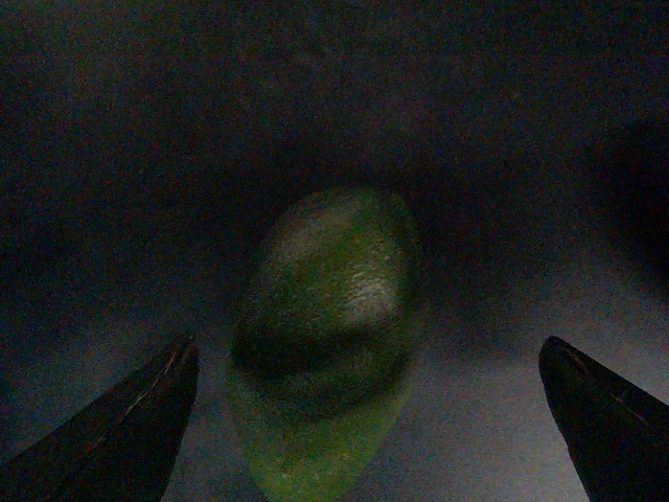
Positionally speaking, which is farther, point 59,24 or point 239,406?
point 59,24

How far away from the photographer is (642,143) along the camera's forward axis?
0.138 meters

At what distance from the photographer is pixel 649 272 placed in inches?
5.29

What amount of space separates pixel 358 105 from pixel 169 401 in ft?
0.400

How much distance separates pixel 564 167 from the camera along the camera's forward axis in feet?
0.467

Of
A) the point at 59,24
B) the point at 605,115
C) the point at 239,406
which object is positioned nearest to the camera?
the point at 239,406

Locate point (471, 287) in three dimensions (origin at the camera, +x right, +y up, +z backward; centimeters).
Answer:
(4.8, -1.1, -14.5)

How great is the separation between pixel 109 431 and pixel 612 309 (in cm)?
14.6

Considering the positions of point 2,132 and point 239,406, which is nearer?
point 239,406

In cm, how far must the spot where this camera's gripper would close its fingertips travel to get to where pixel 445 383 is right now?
5.5

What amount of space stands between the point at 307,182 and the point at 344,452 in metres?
0.098

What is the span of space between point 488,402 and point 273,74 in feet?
0.479

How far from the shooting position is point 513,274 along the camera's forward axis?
0.469 feet

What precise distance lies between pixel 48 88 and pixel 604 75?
0.744 feet

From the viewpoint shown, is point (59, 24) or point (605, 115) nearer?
point (605, 115)

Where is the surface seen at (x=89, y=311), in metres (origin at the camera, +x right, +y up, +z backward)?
(-0.102, -0.023, -0.172)

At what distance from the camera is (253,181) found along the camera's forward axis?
0.165m

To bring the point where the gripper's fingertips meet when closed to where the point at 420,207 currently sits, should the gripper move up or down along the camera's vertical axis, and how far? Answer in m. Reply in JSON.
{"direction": "up", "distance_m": 0.040}

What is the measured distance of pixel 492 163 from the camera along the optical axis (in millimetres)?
148

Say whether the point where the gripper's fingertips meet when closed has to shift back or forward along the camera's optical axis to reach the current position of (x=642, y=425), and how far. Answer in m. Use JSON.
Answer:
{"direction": "back", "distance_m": 0.029}

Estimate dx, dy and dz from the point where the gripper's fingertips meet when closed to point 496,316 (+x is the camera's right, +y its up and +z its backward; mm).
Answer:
(47, 2, -42)

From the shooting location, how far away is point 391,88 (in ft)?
0.513

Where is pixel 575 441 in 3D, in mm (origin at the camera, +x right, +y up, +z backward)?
(52, -40, -88)

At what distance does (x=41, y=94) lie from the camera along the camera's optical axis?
0.186m

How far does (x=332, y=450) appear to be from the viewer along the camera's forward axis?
0.098 meters

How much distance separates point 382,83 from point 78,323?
157 millimetres

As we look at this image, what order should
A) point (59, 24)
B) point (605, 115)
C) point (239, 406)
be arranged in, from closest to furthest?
point (239, 406)
point (605, 115)
point (59, 24)
